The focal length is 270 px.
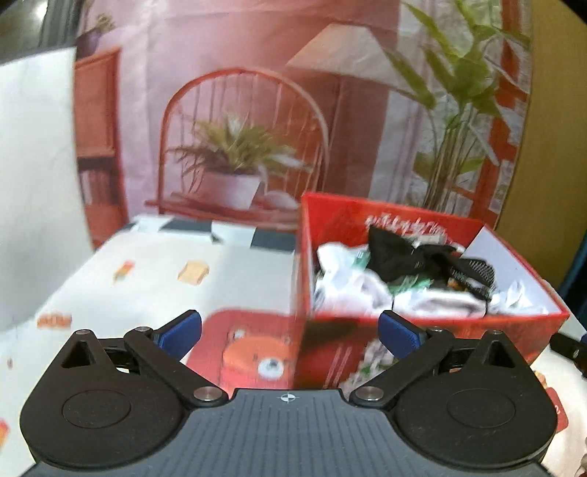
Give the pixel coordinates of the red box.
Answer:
(452,328)

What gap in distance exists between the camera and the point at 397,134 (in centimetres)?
51.0

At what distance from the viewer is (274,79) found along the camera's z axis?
0.482 meters

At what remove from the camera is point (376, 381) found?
0.208 feet

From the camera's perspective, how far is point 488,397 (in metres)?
0.046

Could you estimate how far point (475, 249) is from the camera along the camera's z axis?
348 mm

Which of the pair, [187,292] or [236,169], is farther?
[236,169]

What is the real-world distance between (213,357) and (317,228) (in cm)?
21.1

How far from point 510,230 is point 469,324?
0.629 meters

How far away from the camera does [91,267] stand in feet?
1.167

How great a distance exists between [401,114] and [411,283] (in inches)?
16.01

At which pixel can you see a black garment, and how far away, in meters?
(411, 257), 0.267 meters

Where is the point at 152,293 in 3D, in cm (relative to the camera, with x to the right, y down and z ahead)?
(-18.2, 6.5, 32.9)

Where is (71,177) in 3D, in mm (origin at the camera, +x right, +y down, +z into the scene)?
(-717, -224, 669)

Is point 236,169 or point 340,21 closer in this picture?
point 340,21

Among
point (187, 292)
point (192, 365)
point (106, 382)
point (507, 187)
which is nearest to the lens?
point (106, 382)

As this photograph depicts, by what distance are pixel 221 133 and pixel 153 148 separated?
0.185 metres

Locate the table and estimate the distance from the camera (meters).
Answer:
[110,279], 0.342 meters

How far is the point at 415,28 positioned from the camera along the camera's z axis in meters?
0.374

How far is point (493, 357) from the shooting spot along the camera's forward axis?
71mm
